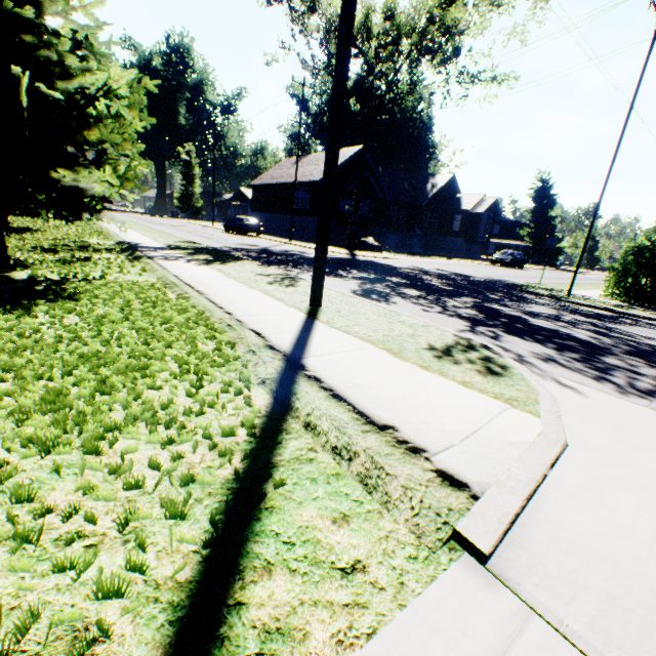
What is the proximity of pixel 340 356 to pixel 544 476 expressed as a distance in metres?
2.11

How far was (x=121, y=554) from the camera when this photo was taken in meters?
1.42

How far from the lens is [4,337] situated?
3.17 m

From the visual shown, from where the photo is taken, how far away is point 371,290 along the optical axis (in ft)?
29.7

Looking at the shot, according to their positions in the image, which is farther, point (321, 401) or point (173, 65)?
point (173, 65)

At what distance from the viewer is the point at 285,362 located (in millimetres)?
3350

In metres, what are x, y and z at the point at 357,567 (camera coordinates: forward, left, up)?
(1.49, -0.13, -1.09)

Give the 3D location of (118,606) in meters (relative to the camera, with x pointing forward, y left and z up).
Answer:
(1.23, 0.79, -1.05)

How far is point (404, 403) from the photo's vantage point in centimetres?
283

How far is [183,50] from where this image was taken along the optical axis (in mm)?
75812

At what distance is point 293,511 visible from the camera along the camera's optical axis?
1.74 m

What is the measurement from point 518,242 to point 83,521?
64.7 m

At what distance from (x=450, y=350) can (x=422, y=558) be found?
3.18 metres

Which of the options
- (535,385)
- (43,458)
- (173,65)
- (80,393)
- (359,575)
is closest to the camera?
(359,575)

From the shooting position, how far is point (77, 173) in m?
5.24

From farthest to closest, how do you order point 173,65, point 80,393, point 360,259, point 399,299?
point 173,65 → point 360,259 → point 399,299 → point 80,393

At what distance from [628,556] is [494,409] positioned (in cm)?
130

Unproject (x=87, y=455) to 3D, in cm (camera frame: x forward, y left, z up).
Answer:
(194, 142, -76)

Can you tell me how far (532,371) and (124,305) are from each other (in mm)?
5650

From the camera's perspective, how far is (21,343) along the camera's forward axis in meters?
3.16

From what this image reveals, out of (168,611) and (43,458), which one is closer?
(168,611)

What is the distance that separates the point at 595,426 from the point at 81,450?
3980 millimetres

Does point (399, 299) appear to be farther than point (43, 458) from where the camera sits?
Yes
